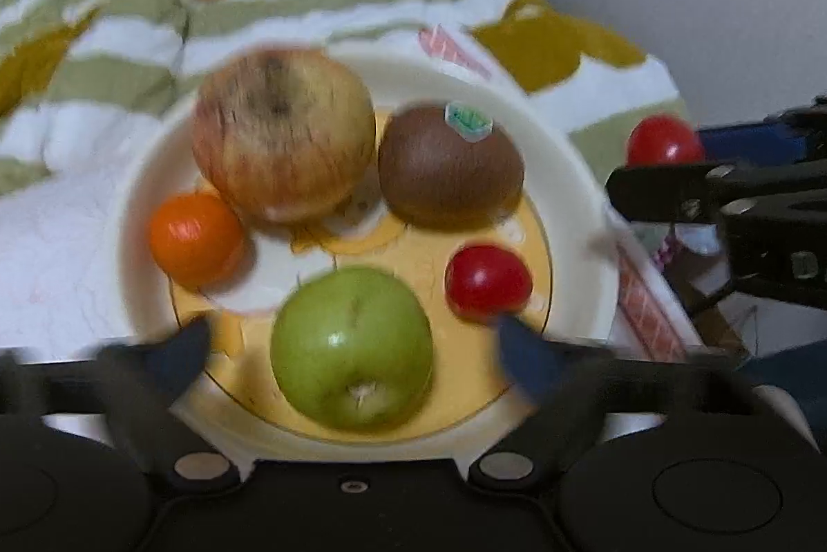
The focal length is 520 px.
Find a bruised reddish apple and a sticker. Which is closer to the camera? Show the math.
Bruised reddish apple: at (283, 133), depth ≈ 18.3 cm
Sticker: at (468, 121), depth ≈ 20.9 cm
Depths: 18.3 < 20.9
Closer: bruised reddish apple
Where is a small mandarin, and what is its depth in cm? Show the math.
Position in the image: (195, 238)
Edges: (160, 203), (234, 276)
Size in pixels = √((234 − 160)² + (276 − 203)²) = 104 px
Actual size ≈ 4.1 cm
Depth = focal length × actual size ÷ size in pixels = 520 × 4.1 ÷ 104 = 20.5 cm
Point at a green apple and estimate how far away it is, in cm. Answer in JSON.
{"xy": [352, 357], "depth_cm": 13.0}
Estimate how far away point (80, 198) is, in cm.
23.9
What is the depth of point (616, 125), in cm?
43.0
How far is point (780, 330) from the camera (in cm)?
54.6
